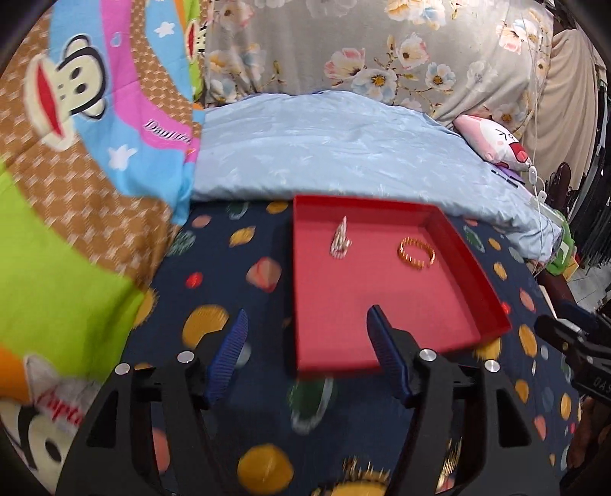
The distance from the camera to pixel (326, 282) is 277 mm.
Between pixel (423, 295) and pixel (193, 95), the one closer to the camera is pixel (423, 295).
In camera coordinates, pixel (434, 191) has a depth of 414 mm.
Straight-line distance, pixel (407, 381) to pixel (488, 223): 544 mm.
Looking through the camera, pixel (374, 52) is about 735 mm away.
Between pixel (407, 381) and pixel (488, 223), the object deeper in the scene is pixel (488, 223).
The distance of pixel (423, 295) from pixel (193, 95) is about 913 mm.
